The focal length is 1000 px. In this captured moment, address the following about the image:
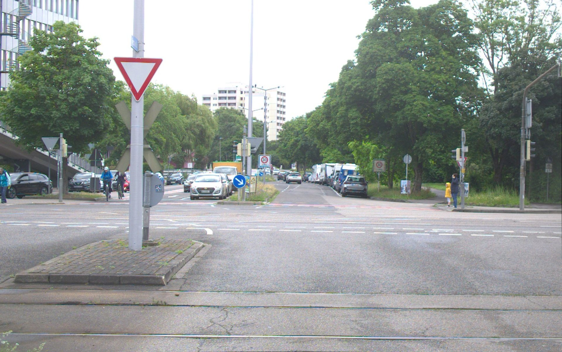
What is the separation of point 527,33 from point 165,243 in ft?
160

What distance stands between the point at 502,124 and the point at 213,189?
18595 millimetres

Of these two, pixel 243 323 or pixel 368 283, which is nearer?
pixel 243 323

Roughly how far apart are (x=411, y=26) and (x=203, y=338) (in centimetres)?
5899

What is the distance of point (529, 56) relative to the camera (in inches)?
2428

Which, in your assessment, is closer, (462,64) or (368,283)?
(368,283)

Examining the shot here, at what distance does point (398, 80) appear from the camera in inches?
2530

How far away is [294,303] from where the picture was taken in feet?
39.3

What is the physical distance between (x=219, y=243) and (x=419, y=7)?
5007 cm

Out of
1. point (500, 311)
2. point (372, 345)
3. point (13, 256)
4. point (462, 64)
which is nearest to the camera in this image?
point (372, 345)

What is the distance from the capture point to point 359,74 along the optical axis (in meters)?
67.4

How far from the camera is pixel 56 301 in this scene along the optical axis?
1177cm

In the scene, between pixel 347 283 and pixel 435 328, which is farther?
pixel 347 283

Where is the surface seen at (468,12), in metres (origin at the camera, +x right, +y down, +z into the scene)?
(12.46, -10.41, 66.00)

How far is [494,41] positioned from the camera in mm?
70444

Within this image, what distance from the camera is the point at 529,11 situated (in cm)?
6509

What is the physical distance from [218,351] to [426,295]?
5.07 m

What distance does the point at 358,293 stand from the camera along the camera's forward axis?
43.0 feet

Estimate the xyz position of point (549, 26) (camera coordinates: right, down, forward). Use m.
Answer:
(16.99, -9.08, 63.07)

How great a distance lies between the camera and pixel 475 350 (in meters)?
8.98

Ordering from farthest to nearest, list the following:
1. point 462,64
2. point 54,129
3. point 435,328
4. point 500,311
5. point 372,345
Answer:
1. point 462,64
2. point 54,129
3. point 500,311
4. point 435,328
5. point 372,345

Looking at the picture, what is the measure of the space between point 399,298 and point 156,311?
3412mm

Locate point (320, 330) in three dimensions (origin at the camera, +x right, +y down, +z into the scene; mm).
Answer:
(409, 1562, 9994)
